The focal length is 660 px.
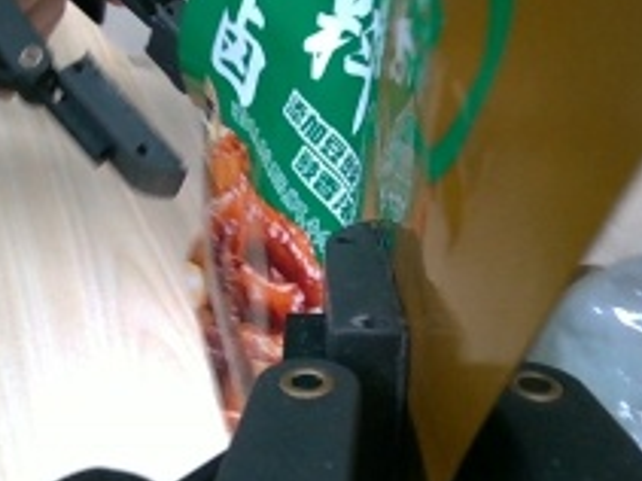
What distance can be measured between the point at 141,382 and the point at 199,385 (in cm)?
2.3

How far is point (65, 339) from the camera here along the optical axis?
0.253 meters

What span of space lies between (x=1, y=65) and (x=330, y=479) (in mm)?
152

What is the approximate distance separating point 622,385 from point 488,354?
116 millimetres

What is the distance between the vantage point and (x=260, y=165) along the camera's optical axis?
162mm

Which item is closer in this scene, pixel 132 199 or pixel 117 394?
pixel 117 394

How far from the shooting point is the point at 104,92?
17.0cm

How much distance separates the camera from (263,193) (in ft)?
0.540

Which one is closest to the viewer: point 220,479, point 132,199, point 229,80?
point 220,479

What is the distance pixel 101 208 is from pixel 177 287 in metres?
0.061

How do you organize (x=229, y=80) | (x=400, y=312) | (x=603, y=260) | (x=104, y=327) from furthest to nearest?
(x=104, y=327), (x=603, y=260), (x=229, y=80), (x=400, y=312)

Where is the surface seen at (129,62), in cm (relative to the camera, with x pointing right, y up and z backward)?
(-9.9, 9.2, -33.7)

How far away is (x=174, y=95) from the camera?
1.036 ft

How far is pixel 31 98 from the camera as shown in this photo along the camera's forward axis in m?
0.174

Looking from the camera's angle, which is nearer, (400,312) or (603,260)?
(400,312)

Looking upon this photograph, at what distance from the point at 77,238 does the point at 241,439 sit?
0.238 m

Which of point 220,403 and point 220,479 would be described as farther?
point 220,403

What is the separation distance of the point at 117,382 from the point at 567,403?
199mm

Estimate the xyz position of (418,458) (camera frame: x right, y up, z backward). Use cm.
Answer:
(1.1, -2.5, -7.8)

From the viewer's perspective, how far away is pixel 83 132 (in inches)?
6.89

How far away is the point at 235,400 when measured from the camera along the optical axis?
0.726ft

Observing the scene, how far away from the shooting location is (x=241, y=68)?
15.4 cm

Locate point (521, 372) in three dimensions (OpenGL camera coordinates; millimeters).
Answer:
(22, -15, -75)
